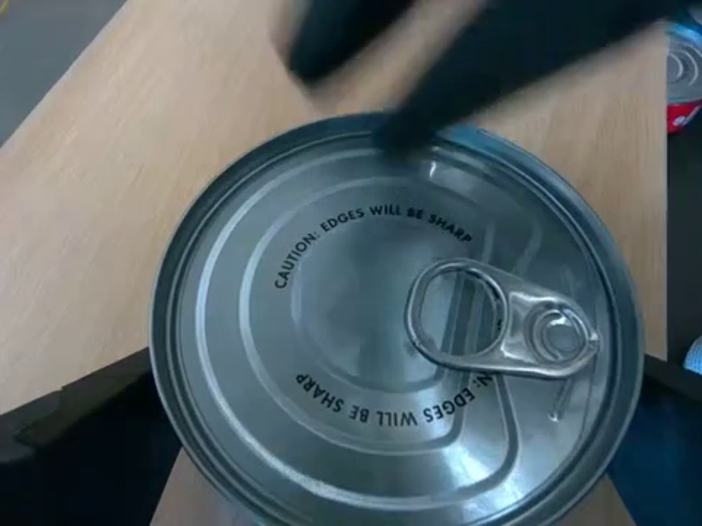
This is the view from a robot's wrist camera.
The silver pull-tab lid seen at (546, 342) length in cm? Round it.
3 centimetres
